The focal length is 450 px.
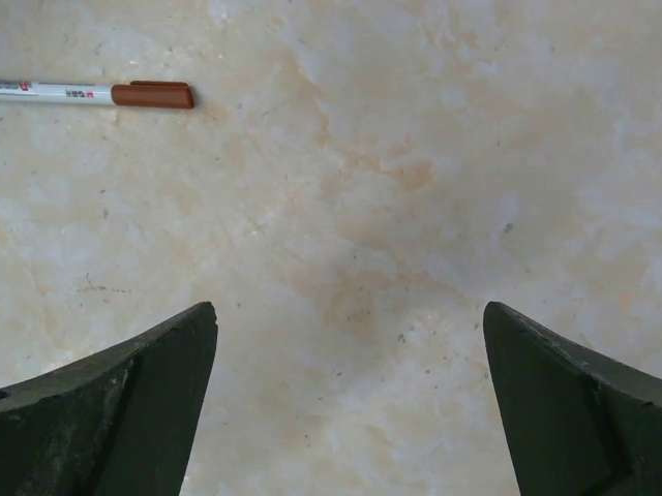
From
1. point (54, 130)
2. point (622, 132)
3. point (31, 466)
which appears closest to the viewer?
point (31, 466)

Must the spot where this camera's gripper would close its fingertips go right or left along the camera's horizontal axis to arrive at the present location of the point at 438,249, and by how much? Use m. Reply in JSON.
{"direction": "right", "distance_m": 0.051}

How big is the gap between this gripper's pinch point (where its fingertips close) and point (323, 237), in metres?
0.102

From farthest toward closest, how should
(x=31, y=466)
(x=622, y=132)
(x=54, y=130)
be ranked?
(x=54, y=130)
(x=622, y=132)
(x=31, y=466)

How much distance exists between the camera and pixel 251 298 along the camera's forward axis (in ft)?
0.838

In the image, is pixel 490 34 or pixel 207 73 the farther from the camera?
pixel 207 73

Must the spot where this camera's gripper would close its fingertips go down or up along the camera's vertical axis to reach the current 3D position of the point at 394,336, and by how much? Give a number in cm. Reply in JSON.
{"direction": "down", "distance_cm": 2.8}

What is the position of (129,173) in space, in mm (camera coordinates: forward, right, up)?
(256, -111, 42)

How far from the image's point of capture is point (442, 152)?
23.3cm

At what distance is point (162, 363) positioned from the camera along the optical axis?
10.7cm

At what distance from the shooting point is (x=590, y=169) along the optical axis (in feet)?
0.736

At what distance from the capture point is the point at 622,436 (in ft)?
0.225

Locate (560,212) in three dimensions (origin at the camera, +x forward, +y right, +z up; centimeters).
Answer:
(22.9, 12.1, 1.9)

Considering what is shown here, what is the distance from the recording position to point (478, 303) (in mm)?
239

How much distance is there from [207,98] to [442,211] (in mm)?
140

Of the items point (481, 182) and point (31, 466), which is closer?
point (31, 466)

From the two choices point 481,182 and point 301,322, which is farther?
point 301,322

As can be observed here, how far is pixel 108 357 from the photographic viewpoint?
0.098 m

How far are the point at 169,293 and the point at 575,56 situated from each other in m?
0.254

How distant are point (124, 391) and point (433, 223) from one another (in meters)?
0.181

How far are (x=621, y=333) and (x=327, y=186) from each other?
0.179 m

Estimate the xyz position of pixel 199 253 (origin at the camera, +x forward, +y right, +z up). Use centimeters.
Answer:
(25.6, -7.3, -0.3)

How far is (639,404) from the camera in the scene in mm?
67

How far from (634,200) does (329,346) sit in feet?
0.596

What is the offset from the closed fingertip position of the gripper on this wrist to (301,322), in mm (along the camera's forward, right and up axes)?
(104, -23, -21)

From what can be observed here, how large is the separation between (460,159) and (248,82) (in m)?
0.120

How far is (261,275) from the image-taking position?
0.253m
